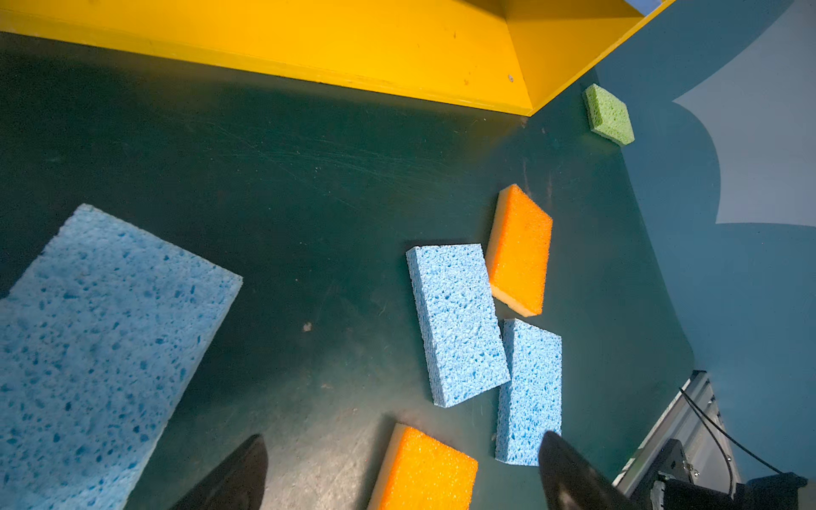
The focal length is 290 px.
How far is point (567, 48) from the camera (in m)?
0.321
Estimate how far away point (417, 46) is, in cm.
27.7
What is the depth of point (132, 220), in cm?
15.5
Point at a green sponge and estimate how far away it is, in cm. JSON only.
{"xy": [607, 110], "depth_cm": 47.5}
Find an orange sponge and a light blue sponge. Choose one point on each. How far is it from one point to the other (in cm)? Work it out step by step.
Orange sponge: pixel (517, 256), depth ≈ 28.5 cm
Light blue sponge: pixel (531, 394), depth ≈ 26.8 cm
Offset in the image plane ≈ 12.2 cm
Depth offset = 28.5 - 26.8 = 1.7 cm
Total distance = √(offset in the image plane² + depth offset²) = √(12.2² + 1.7²) = 12.3 cm
